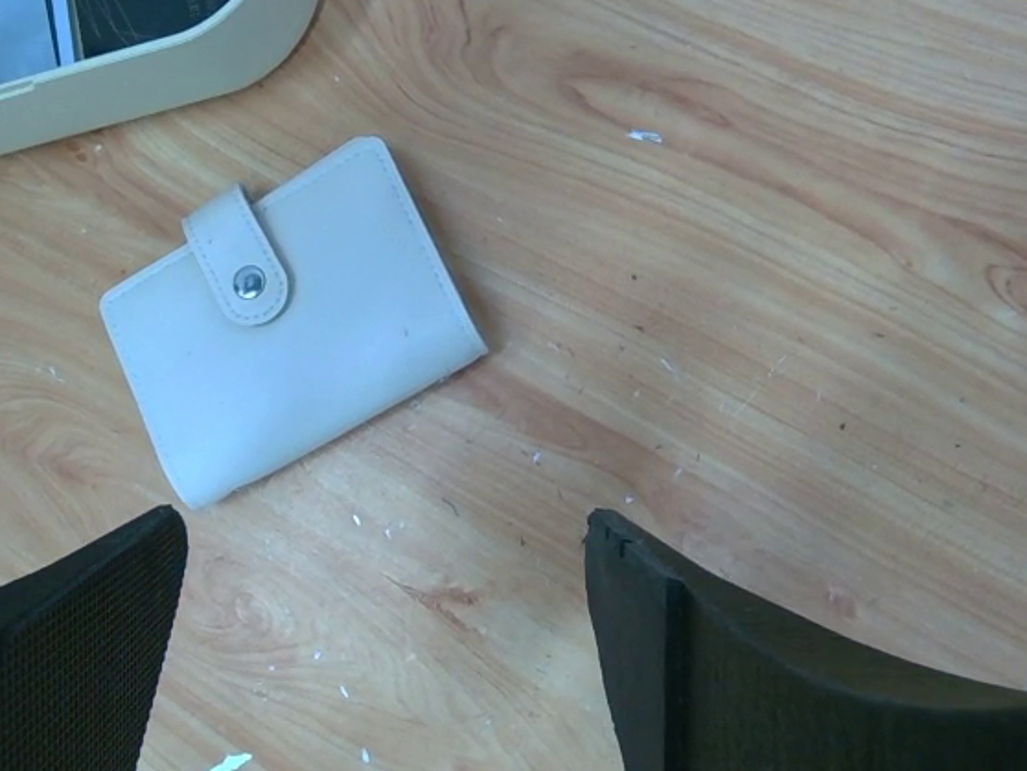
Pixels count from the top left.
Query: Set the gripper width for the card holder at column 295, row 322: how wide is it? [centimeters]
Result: 10.4 centimeters
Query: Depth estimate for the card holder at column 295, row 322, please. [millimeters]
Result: 233 millimeters
